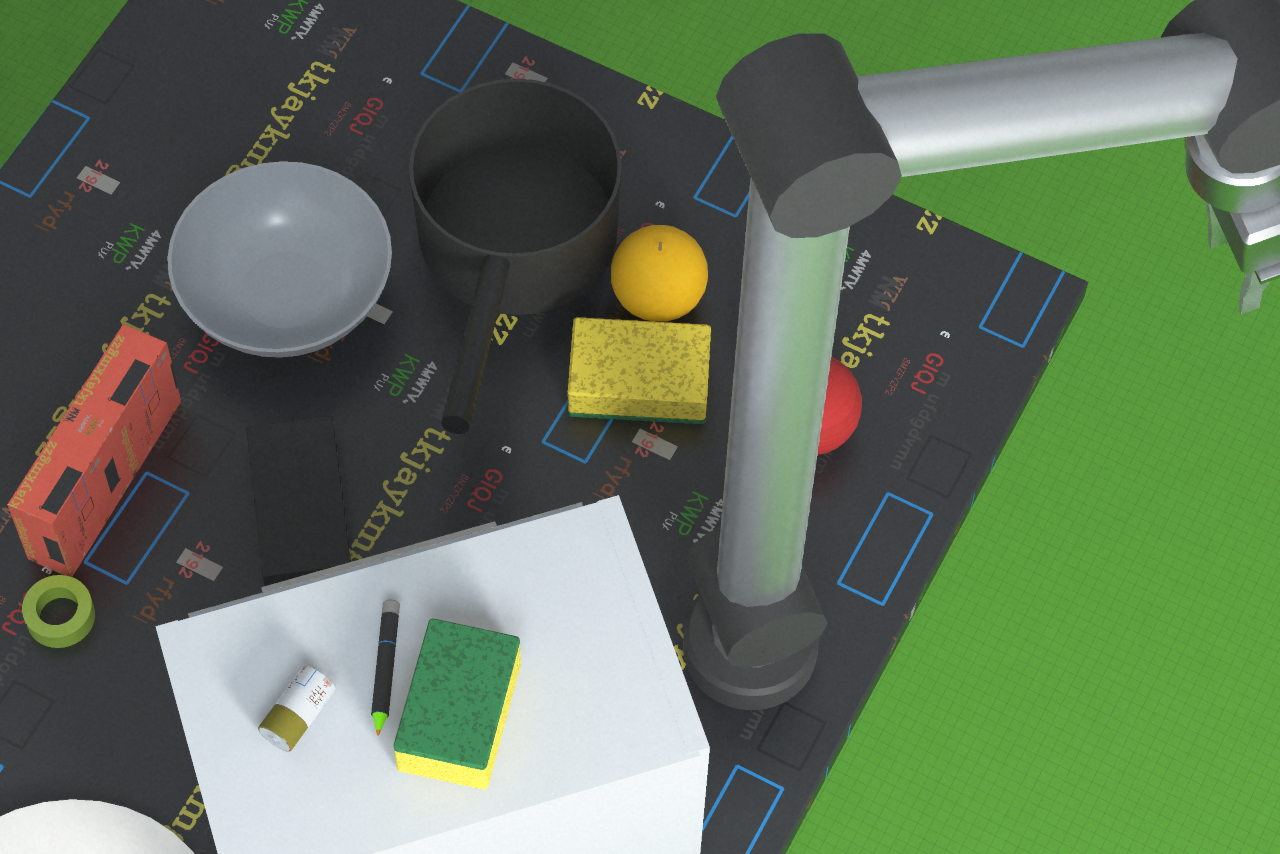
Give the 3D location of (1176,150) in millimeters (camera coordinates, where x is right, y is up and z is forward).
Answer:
(655, 338, 3688)

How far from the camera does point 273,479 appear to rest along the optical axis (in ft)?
7.745

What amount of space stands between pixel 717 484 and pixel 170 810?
49.7 cm

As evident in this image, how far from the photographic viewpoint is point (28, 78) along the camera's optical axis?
371.4 cm

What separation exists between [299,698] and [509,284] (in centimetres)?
58.3

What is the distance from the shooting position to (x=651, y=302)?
7.915 feet

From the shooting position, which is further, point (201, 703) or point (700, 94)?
point (700, 94)

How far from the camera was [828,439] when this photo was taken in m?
2.359

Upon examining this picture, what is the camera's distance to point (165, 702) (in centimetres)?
229.8

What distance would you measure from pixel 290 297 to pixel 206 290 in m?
0.068

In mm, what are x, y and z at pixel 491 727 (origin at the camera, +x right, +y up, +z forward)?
(-94, -189, 1902)

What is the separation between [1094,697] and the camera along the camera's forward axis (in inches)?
131.57

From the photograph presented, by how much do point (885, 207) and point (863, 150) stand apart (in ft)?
2.845

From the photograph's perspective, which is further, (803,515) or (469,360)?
(469,360)

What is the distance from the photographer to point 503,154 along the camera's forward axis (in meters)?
2.533

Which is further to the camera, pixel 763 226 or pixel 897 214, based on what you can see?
pixel 897 214

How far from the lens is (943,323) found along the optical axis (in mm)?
2466

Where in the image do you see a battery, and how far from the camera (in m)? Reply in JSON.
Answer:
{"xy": [296, 708], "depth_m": 1.922}
